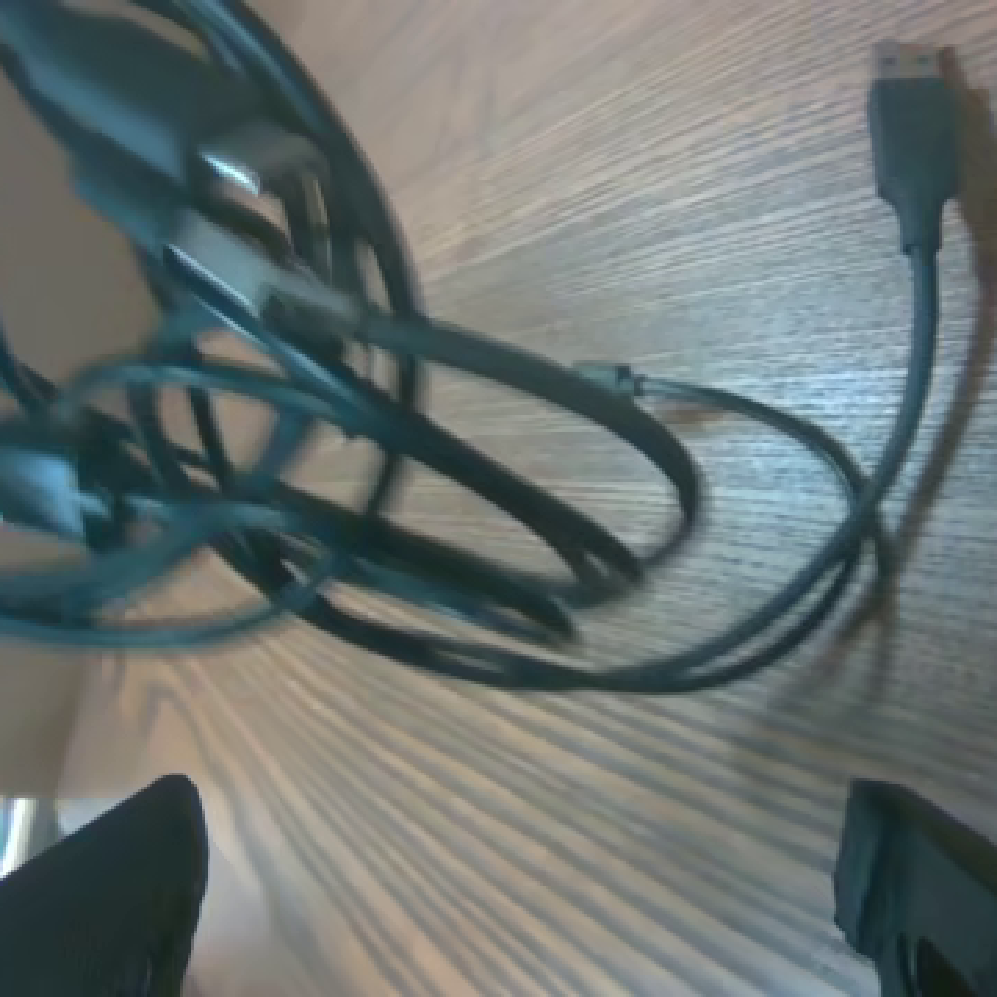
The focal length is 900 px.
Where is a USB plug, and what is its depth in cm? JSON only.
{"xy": [912, 106], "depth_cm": 17.1}
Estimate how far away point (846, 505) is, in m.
0.173
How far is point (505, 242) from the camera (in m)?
0.308
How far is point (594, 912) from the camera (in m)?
0.211
